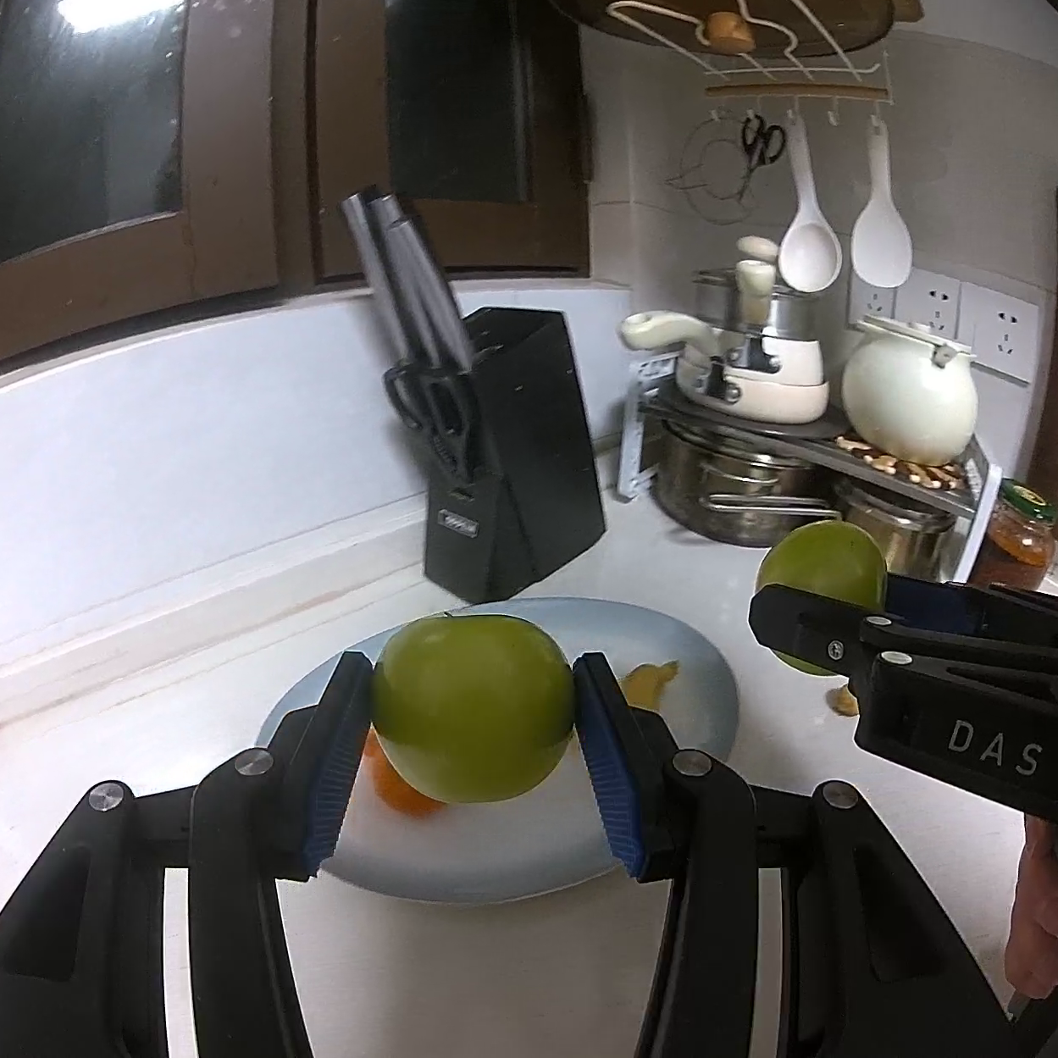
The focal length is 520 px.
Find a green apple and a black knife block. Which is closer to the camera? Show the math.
Green apple: pixel (470, 704), depth ≈ 9.7 cm
Black knife block: pixel (527, 512), depth ≈ 41.2 cm
Depths: 9.7 < 41.2
Closer to the camera: green apple
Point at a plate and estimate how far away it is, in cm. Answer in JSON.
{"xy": [541, 841], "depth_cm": 23.8}
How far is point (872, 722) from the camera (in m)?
0.07
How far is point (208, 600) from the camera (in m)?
0.38
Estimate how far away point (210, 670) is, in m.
0.37
